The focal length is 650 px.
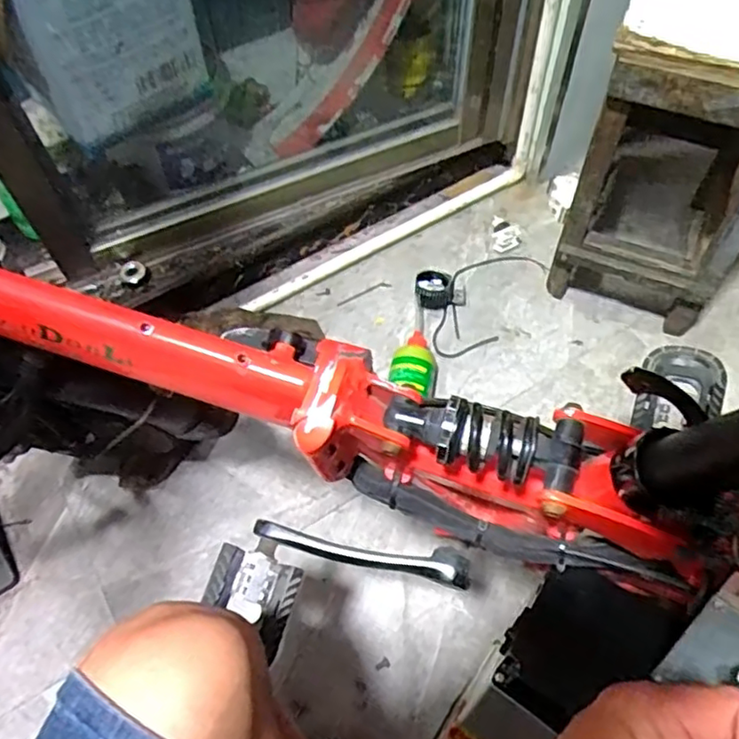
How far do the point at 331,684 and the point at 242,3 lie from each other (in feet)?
3.862

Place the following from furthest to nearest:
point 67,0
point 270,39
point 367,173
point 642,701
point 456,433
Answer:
point 270,39 → point 367,173 → point 67,0 → point 456,433 → point 642,701

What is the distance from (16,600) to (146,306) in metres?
0.403

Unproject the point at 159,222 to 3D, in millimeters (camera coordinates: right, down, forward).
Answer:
(-308, -216, 947)

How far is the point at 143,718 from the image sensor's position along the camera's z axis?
32.7 centimetres

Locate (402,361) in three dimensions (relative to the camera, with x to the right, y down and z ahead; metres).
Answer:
(0.045, -0.010, 0.877)

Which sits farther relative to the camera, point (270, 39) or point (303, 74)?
point (270, 39)

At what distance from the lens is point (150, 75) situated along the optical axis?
81.6cm

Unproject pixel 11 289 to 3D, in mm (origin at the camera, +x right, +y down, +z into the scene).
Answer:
(-247, -55, 445)

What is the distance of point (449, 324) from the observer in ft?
3.178

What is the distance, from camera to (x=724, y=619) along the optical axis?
1.108 ft

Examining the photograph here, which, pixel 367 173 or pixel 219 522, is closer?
pixel 219 522

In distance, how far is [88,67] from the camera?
75.5cm

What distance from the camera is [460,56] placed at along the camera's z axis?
0.943 meters

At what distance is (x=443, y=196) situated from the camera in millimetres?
1100

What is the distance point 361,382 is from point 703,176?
2.887 feet

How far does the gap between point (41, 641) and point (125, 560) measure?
4.85 inches

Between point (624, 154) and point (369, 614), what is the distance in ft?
2.650

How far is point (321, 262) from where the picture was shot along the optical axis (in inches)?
41.08

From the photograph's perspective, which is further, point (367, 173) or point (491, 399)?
point (367, 173)

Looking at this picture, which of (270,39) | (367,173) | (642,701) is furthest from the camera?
(270,39)

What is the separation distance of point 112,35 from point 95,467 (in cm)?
53.4

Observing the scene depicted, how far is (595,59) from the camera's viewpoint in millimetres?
971
